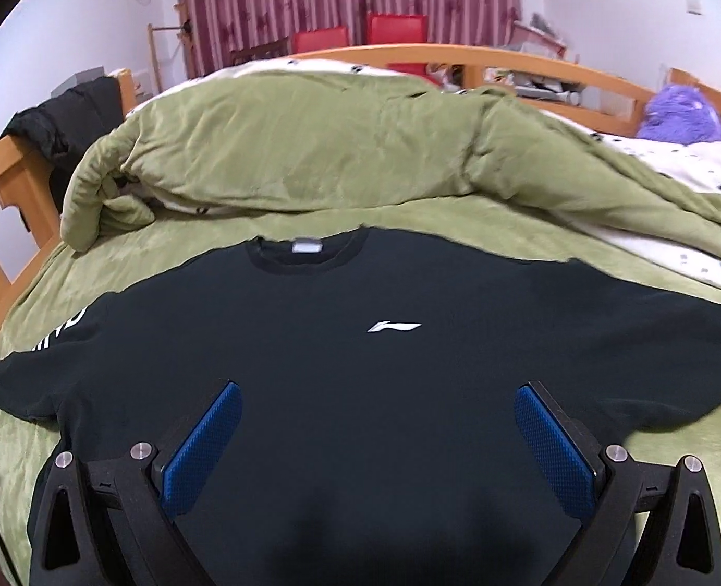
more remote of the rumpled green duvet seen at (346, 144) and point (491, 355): the rumpled green duvet seen at (346, 144)
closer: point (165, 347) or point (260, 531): point (260, 531)
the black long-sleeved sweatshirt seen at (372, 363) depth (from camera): 0.285 m
